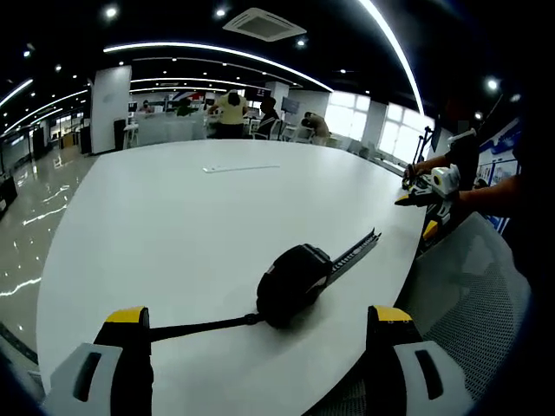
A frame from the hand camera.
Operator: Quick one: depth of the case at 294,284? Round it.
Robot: 16 cm from the camera.
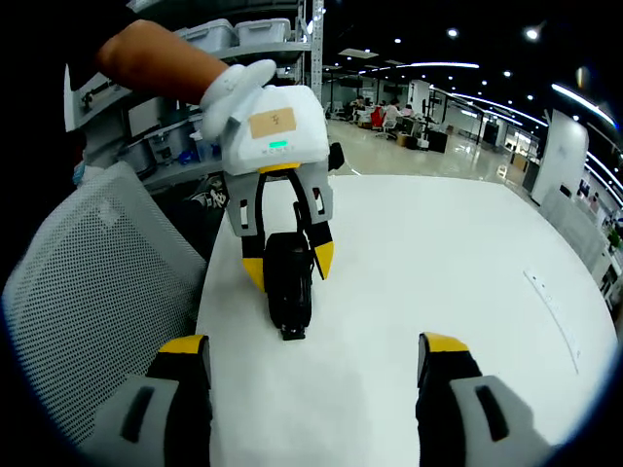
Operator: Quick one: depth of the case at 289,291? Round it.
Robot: 19 cm from the camera.
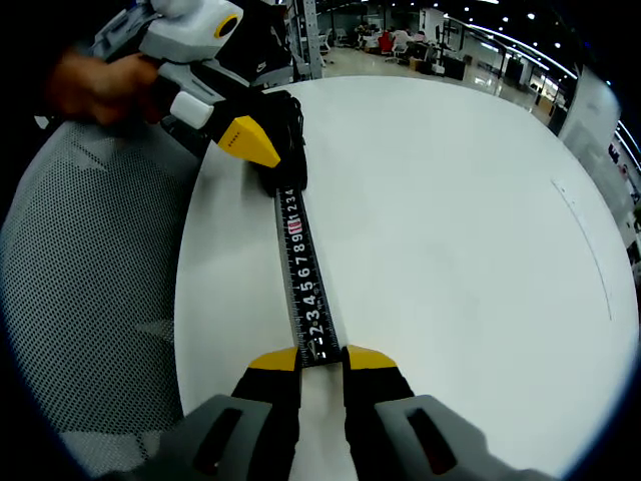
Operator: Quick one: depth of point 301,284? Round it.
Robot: 13 cm from the camera.
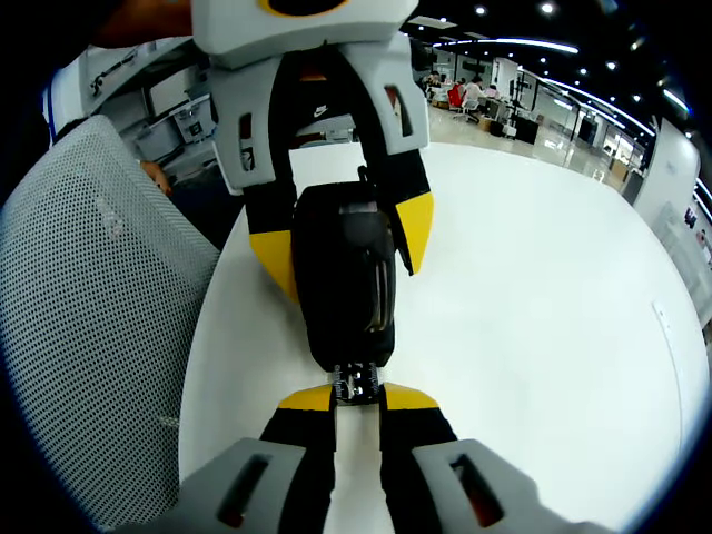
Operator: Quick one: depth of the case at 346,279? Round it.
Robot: 10 cm from the camera.
